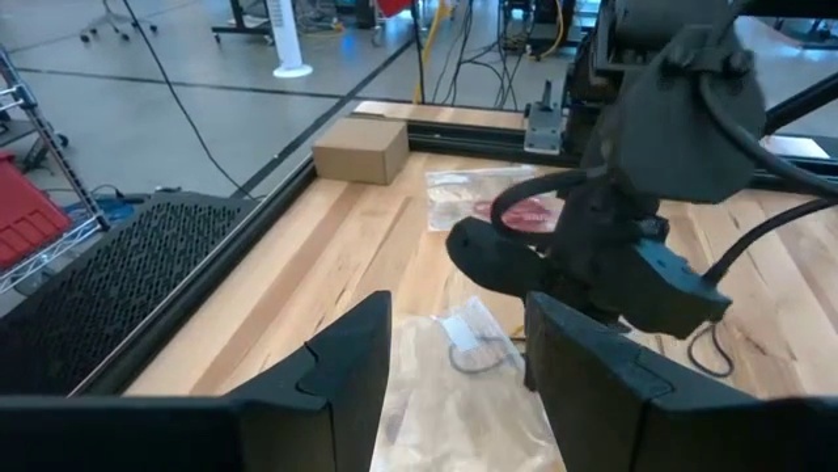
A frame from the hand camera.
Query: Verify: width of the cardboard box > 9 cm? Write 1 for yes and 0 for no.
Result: 1
